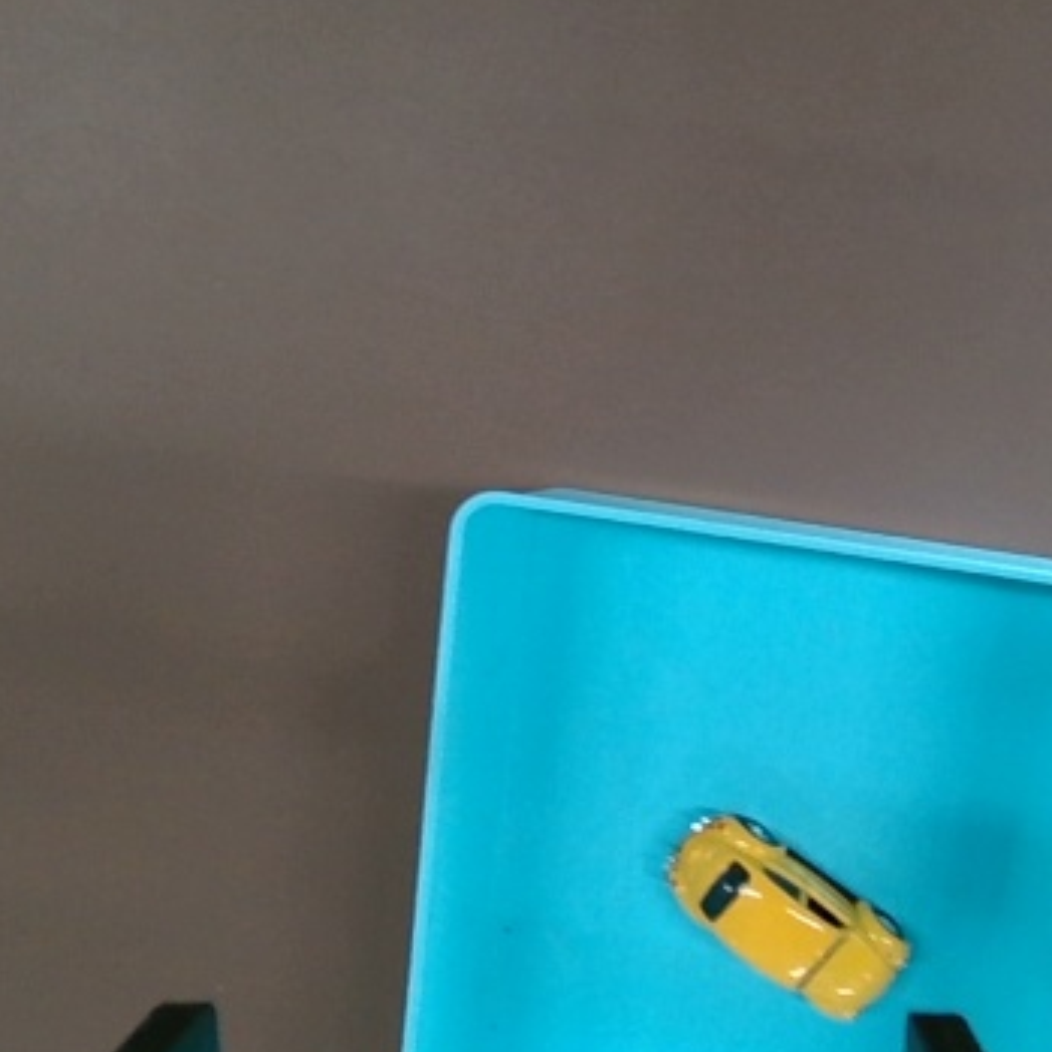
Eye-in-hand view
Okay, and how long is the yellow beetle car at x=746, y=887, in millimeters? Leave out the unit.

101

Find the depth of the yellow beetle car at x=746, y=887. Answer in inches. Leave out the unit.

18.6

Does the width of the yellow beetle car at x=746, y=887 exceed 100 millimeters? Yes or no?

No

